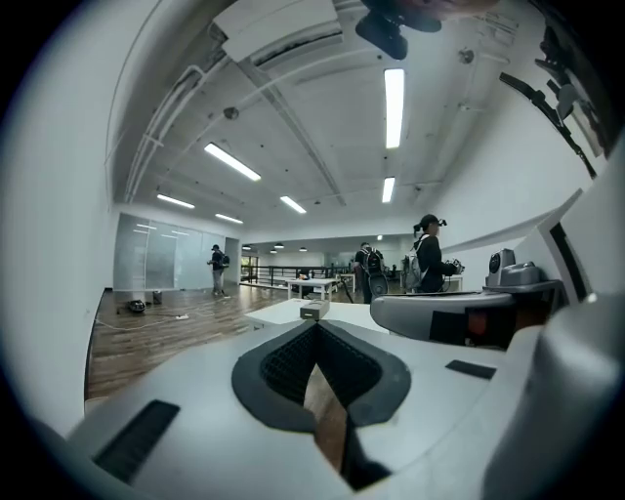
<question>Tell me how far into the scene the surface at (440, 195) sits, measured from the camera. Report lengths in meters. Tell me briefly.</question>
<answer>2.87 m from the camera.</answer>
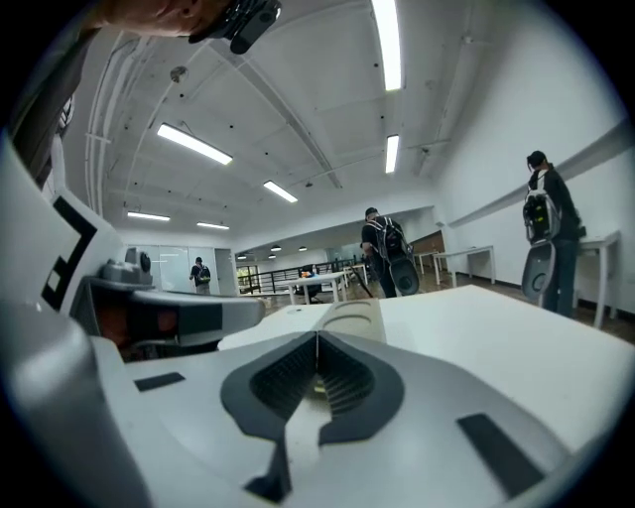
<question>Tell me how far into the scene the surface at (407, 151) sits, measured from the camera. Report lengths in meters. Tell me briefly.</question>
<answer>2.75 m from the camera.</answer>
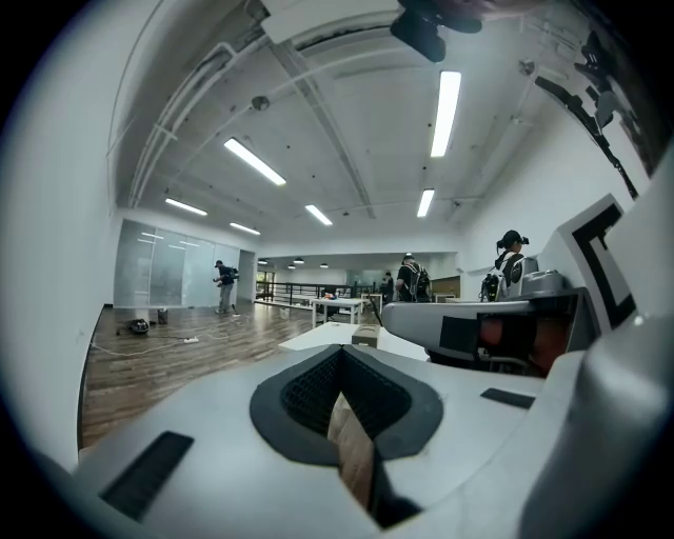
<question>Tell me how far into the scene the surface at (310, 138) sits, measured from the camera. Report lengths in meters. Tell me briefly.</question>
<answer>2.32 m from the camera.</answer>
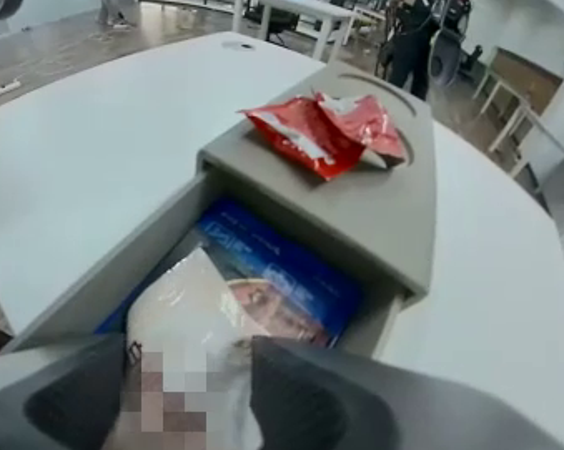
<question>Tell me how far into the scene the surface at (98, 27) sits, measured from the camera. Report lengths in meters. Tell me briefly.</question>
<answer>2.37 m from the camera.</answer>
